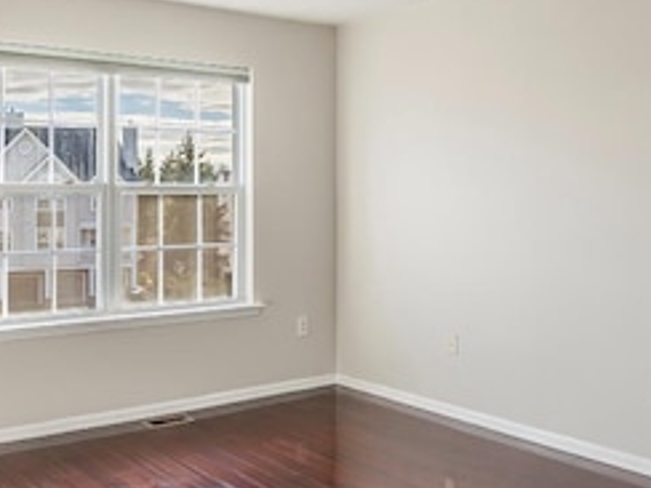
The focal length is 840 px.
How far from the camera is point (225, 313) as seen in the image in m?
4.86

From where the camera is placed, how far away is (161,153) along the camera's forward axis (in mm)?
4700

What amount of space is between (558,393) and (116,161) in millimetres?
2554

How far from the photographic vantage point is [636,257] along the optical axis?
13.0 feet

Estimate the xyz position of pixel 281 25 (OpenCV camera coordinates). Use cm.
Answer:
(-29, -132, 511)

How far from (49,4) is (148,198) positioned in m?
1.17

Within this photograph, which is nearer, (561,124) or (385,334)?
(561,124)

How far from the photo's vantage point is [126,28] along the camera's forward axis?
14.4 feet

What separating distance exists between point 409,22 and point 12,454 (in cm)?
319

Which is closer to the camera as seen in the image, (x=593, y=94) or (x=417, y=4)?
(x=593, y=94)

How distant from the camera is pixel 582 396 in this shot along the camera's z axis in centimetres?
416

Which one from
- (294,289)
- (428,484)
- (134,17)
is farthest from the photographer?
(294,289)

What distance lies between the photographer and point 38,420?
162 inches

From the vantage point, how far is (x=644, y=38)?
389 cm

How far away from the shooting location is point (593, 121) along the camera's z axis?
4087mm

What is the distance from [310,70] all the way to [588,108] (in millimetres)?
1812

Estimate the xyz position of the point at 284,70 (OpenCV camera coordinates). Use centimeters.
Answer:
(-27, -105, 514)

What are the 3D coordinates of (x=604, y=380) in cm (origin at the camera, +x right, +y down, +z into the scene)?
(126, 63, 408)

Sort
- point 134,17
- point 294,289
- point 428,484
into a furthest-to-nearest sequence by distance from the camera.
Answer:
point 294,289
point 134,17
point 428,484

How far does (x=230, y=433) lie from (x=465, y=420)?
4.19 ft

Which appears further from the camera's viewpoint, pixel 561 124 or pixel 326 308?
pixel 326 308

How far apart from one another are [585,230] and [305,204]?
5.85 feet

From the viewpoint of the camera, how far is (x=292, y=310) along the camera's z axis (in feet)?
17.2
